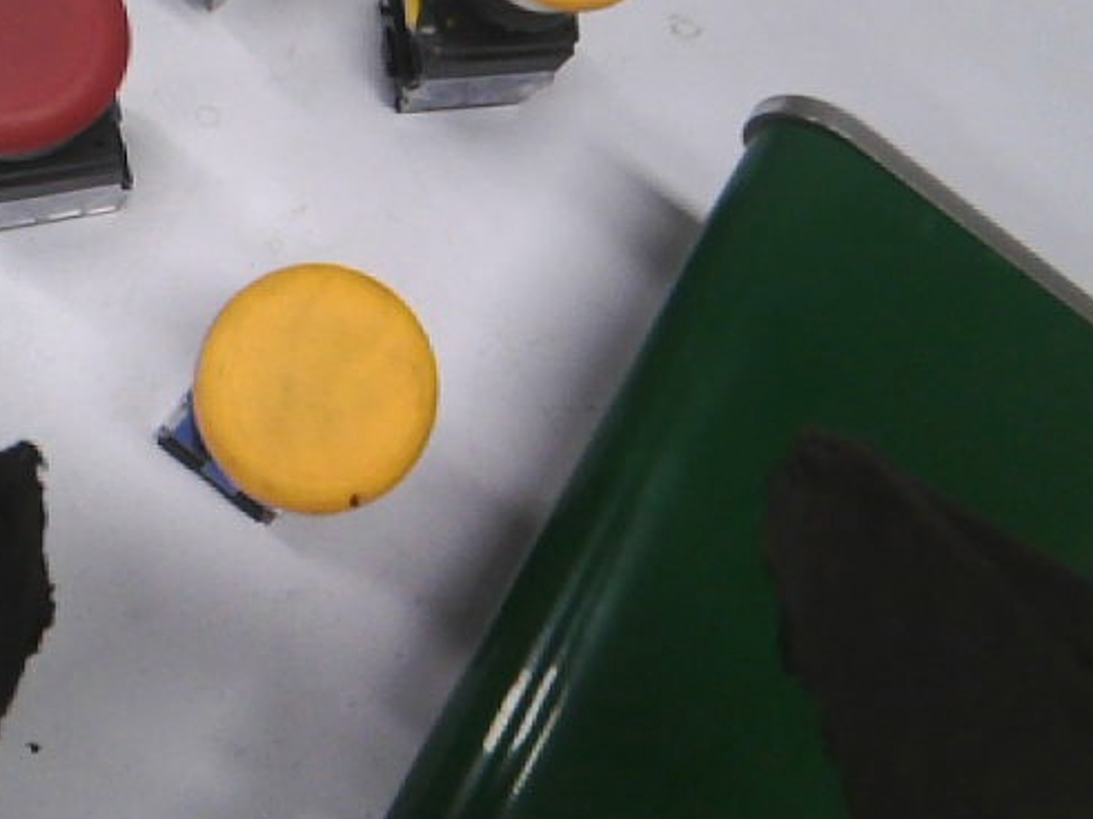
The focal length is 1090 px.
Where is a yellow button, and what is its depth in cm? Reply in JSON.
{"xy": [314, 381], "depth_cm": 16.7}
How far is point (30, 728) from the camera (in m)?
0.214
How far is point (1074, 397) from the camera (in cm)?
21.0
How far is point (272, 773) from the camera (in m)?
0.224
